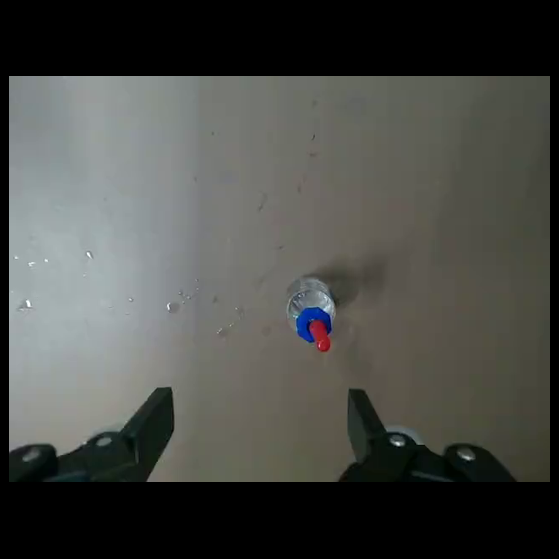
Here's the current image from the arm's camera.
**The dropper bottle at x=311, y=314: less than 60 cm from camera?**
Yes

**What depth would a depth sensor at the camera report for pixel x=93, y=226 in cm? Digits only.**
40.6

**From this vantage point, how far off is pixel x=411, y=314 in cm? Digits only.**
43.9

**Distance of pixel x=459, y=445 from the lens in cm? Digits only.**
9.7

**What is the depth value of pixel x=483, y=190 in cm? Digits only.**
39.8

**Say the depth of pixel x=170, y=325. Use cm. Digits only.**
44.1

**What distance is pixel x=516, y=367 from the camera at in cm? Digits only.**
46.0

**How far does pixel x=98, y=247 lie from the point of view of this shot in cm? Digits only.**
41.3

